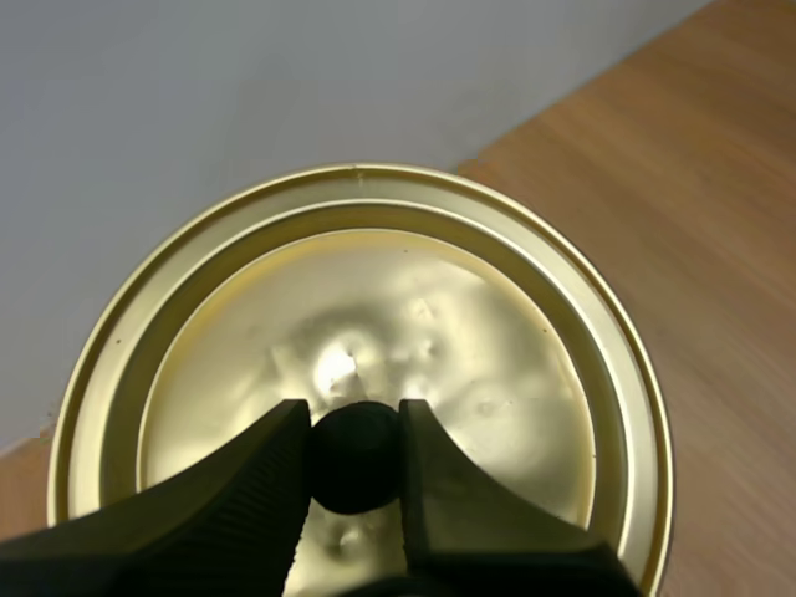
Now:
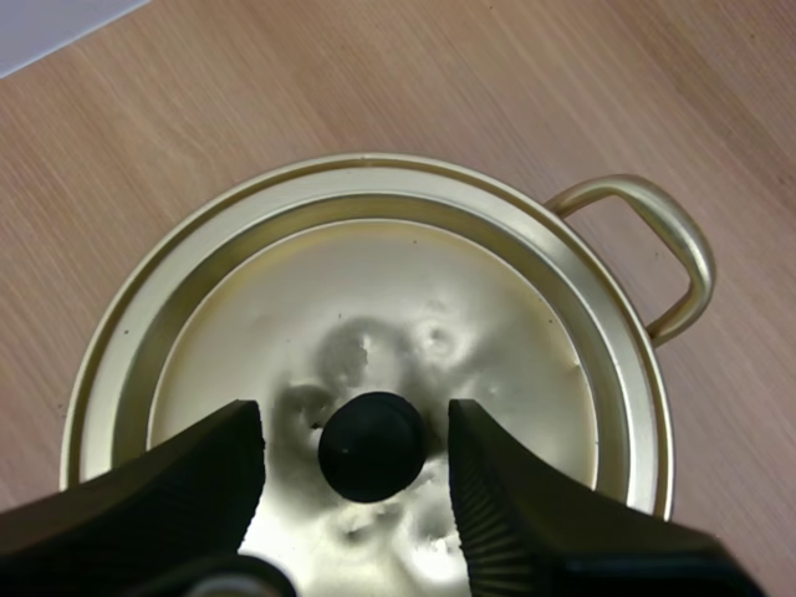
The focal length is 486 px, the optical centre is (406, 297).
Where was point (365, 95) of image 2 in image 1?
hidden
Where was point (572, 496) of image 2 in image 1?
on the gripper
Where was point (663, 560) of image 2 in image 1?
on the gripper
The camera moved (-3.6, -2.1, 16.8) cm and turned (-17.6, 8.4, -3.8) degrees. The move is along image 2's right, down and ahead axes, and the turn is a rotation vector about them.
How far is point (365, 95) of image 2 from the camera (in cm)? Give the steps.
Same point in image 1: hidden, so can't triangulate
Depth by eye ≈ 23.5 cm
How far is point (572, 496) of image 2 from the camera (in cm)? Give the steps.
Same point in image 1: it moves with the camera, so can't triangulate
Depth by eye ≈ 7.0 cm
